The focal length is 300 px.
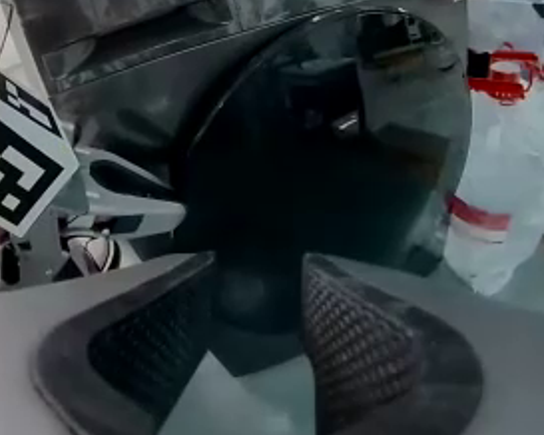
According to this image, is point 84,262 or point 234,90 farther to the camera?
point 84,262

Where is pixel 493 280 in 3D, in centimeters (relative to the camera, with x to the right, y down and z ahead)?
(51.5, 18.0, 66.2)

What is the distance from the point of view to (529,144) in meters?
0.456

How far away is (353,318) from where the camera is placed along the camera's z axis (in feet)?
0.302

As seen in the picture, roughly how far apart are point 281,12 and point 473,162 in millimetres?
441

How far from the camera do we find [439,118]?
38.8cm

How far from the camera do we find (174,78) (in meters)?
0.259

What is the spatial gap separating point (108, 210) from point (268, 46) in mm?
207

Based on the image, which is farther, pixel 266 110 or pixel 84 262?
pixel 84 262

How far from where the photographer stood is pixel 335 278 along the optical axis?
0.100 metres

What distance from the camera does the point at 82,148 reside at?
9.41 inches

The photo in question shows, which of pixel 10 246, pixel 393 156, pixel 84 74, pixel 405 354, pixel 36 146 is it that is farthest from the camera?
pixel 393 156

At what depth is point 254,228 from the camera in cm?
35.9

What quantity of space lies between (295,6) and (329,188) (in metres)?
0.216

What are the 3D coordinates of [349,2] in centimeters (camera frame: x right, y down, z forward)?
(9.2, -22.9, 26.8)

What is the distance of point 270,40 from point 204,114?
101 millimetres

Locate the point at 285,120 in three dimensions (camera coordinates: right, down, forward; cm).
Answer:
(1.5, -9.6, 29.2)

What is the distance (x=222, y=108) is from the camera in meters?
0.262

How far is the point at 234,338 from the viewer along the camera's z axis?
0.590 metres

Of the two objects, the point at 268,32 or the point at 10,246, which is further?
the point at 268,32

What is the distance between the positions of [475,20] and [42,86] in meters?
1.656

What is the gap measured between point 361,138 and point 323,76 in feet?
0.323

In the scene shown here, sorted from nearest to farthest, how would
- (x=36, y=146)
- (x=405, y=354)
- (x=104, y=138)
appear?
(x=405, y=354) < (x=36, y=146) < (x=104, y=138)
